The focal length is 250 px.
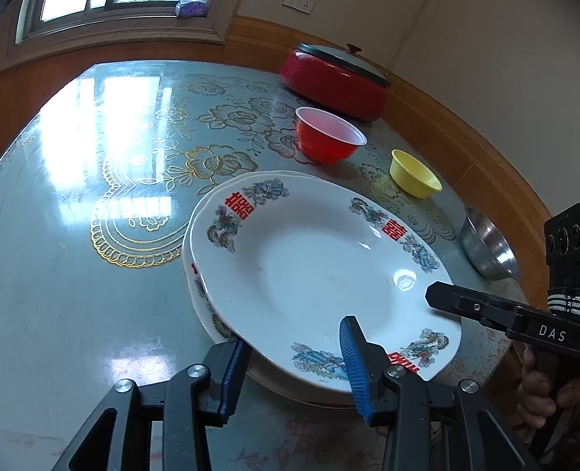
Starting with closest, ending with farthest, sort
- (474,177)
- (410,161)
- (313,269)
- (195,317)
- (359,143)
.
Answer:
(195,317)
(313,269)
(359,143)
(410,161)
(474,177)

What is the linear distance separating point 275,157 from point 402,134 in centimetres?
147.2

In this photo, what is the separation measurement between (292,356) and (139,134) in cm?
33.1

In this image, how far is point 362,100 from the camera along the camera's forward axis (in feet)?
1.913

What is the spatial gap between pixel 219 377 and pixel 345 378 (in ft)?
0.191

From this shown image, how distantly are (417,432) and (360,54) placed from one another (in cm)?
182.0

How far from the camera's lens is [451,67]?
3.384ft

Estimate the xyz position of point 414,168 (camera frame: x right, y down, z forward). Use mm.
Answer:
(254, -143, 463)

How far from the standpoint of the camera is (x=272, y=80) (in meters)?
0.657

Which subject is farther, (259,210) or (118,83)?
(118,83)

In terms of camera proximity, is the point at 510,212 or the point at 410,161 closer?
the point at 410,161

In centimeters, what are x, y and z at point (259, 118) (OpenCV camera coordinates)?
(-5.5, -21.1, 41.7)

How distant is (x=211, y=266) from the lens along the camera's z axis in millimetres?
124

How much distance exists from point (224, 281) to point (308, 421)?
0.369 ft

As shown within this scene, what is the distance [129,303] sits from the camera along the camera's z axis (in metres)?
0.148

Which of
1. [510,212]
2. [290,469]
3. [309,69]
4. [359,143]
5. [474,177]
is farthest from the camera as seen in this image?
[474,177]

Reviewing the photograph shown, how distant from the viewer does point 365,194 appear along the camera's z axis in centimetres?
35.7

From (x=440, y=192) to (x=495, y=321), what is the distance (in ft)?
1.635

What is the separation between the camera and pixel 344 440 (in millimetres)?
132

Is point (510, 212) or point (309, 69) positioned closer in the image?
point (309, 69)

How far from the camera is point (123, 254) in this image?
0.170m

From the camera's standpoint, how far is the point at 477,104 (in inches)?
37.86

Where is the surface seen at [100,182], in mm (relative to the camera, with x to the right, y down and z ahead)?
(-197, -59, 205)
